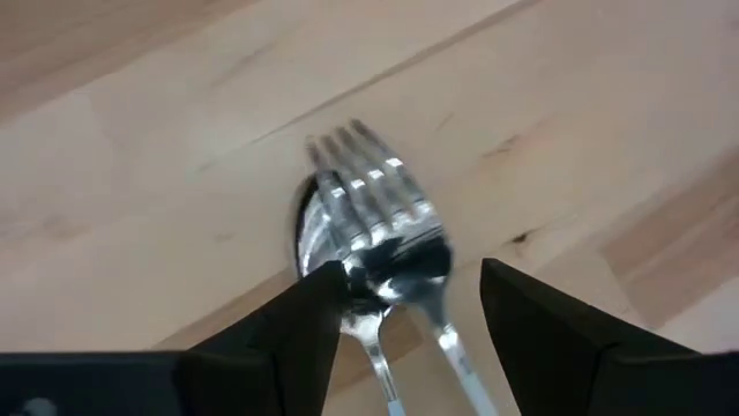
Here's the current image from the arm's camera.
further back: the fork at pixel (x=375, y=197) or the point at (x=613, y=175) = The point at (x=613, y=175).
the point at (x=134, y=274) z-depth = 13 centimetres.
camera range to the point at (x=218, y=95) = 13 centimetres.
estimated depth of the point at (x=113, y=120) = 13 centimetres.
